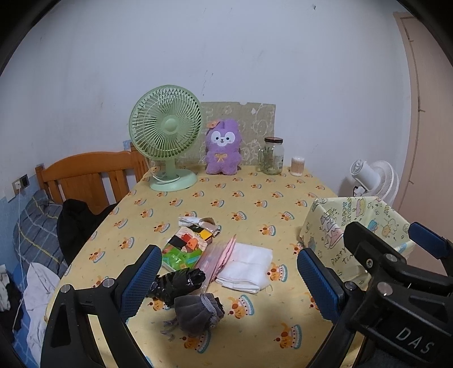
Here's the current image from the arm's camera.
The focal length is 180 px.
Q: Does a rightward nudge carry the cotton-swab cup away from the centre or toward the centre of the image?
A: away from the centre
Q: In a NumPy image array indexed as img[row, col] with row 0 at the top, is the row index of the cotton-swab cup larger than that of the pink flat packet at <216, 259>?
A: no
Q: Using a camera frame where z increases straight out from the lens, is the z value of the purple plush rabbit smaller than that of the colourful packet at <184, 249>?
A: no
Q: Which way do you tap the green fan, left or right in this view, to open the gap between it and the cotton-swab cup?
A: left
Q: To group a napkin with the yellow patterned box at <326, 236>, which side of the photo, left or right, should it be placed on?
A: right
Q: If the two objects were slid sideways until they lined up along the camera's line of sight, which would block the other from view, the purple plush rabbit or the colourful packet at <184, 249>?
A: the colourful packet
